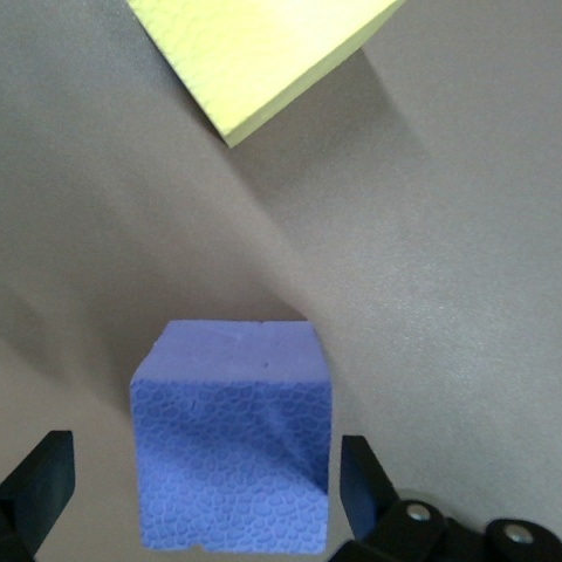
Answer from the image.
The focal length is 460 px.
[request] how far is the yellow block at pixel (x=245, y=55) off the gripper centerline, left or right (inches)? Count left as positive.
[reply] -0.5
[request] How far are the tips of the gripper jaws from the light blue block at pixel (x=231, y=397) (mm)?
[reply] 47
